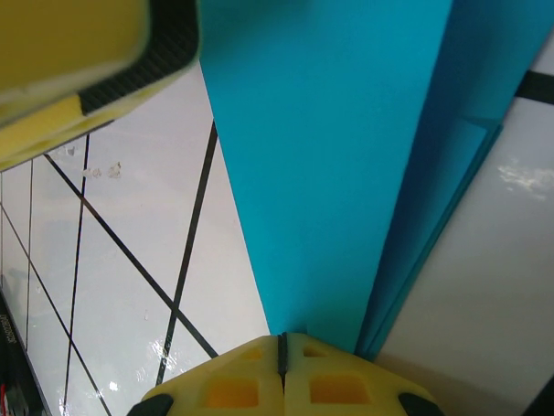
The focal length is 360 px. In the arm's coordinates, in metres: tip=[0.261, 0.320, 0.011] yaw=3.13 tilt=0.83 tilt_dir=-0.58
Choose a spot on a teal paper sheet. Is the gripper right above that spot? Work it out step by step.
Teal paper sheet: pixel (332, 165)
Going straight down, the gripper lands at: (291, 353)
Offset right in the image: about 0.015 m
Offset up in the image: about 0.047 m
Image right, in the arm's axes = (cos(yaw), sin(yaw)) = (cos(3.13), sin(3.13)) = (-1.000, 0.012)
Image up, in the arm's axes = (-sin(yaw), cos(yaw)) = (-0.012, -1.000)
Move = offset right * image right + offset up * image up = 0.015 * (-1.000, 0.012) + 0.047 * (-0.012, -1.000) = (-0.016, -0.047) m
Target = tip + move = (0.261, 0.320) + (-0.016, -0.047) = (0.245, 0.273) m
Distance to move = sqrt((-0.016)^2 + (-0.047)^2) = 0.050 m
Lined up (within 0.02 m)? 0.050 >= 0.02, so no
